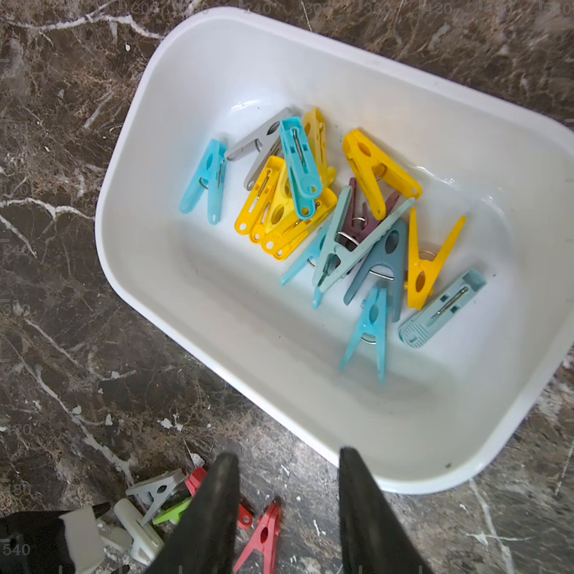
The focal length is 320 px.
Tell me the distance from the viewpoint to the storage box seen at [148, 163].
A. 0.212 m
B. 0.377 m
A
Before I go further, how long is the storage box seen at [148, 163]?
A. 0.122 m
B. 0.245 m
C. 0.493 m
B
